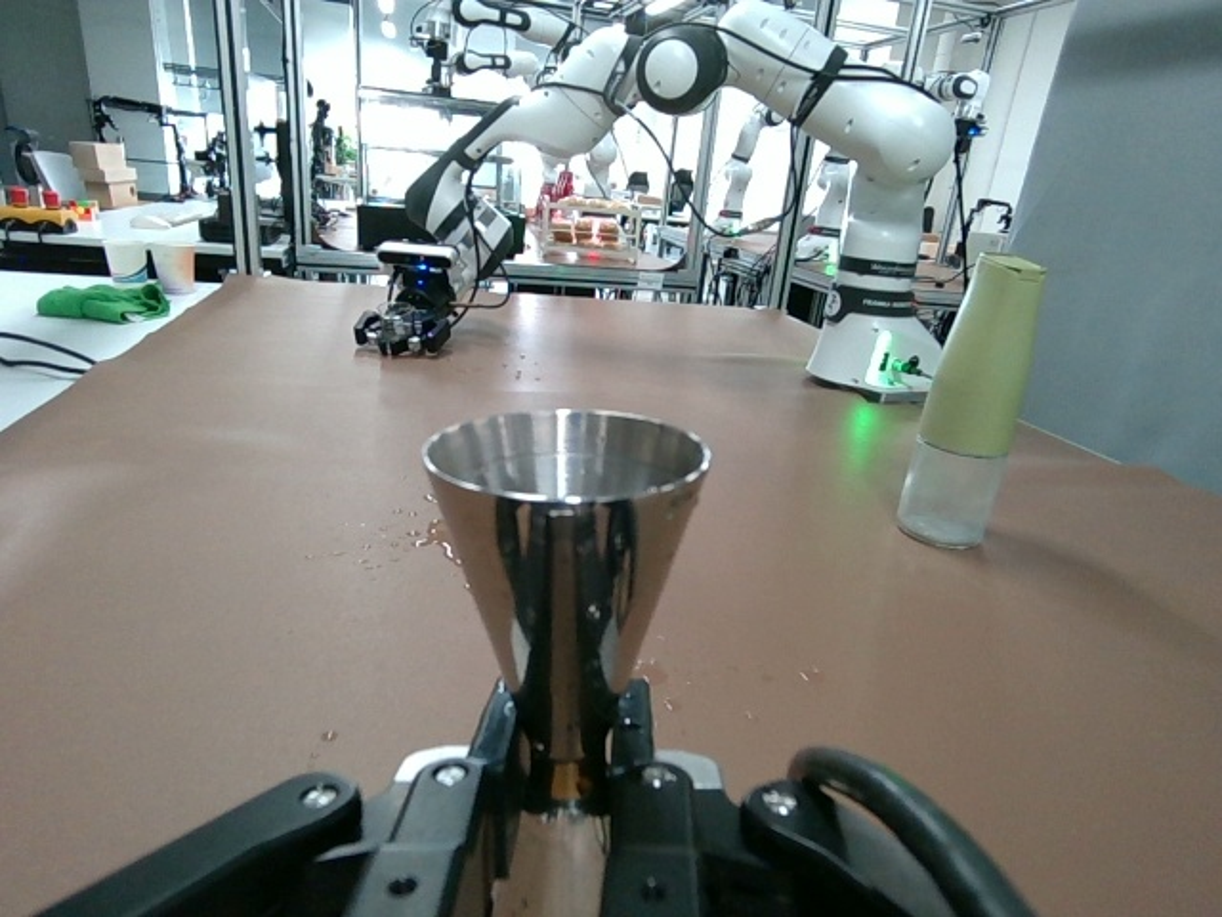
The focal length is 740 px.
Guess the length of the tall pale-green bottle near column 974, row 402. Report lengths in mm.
237 mm.

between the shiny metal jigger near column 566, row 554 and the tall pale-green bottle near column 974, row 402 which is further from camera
The tall pale-green bottle.

